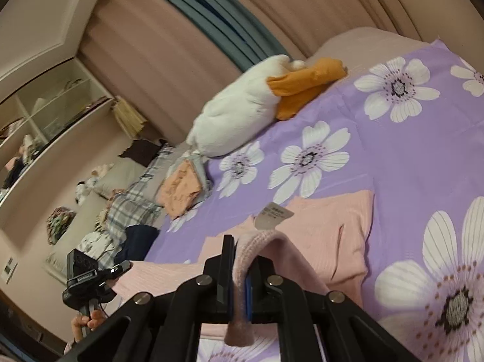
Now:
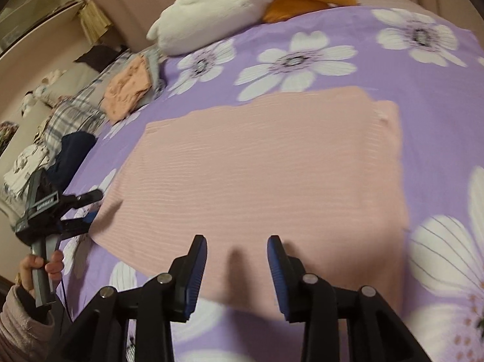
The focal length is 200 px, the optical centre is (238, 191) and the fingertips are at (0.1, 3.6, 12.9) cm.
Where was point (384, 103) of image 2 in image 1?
[361, 196]
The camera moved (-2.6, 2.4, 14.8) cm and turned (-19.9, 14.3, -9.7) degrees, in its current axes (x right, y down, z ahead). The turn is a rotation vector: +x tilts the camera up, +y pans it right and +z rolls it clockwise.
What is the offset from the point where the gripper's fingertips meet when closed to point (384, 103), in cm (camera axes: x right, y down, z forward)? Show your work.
Same point in image 1: (361, 196)
Lens distortion: too large to triangulate
Estimated depth ~ 15.3 cm
Right of the camera ~ 15.3 cm
Down from the camera ~ -9.2 cm
From the fingertips = (right, down, depth) - fingertips = (15.3, -9.2, 15.3) - (0.1, 3.6, 12.9) = (15.2, -12.8, 2.4) cm
Between the fingers? no
